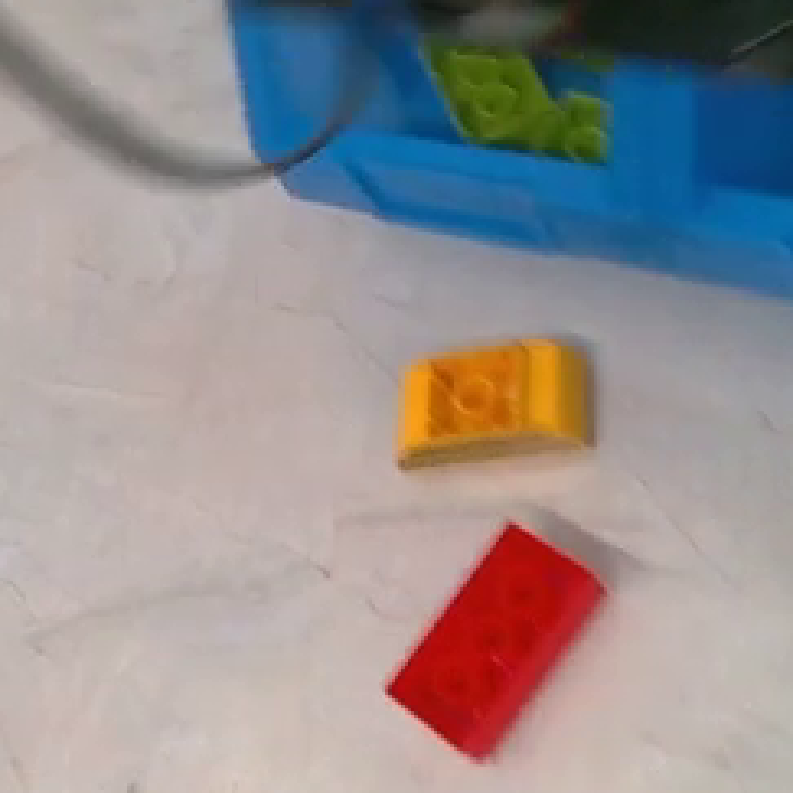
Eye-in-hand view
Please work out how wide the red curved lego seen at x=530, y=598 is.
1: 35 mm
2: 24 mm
1
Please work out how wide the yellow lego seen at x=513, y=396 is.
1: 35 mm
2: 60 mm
1
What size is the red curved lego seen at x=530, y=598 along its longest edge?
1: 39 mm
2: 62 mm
2
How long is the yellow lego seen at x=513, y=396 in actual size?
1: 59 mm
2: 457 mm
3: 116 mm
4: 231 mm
1
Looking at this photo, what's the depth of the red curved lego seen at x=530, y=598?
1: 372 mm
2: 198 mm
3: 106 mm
1
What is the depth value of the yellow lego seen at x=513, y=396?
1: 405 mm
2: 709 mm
1
